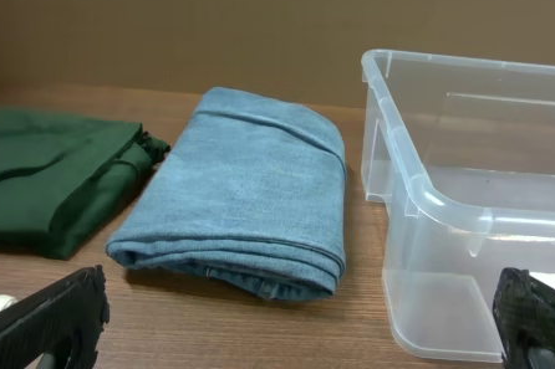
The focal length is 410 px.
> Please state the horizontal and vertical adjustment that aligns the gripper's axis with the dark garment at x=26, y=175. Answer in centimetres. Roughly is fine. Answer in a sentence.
Move the gripper 25 cm to the left and 11 cm down.
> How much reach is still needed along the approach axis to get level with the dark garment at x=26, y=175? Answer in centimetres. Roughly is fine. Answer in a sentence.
Depth-wise, along the approach, the dark garment at x=26, y=175 lies in front of the fingers by 25 cm.
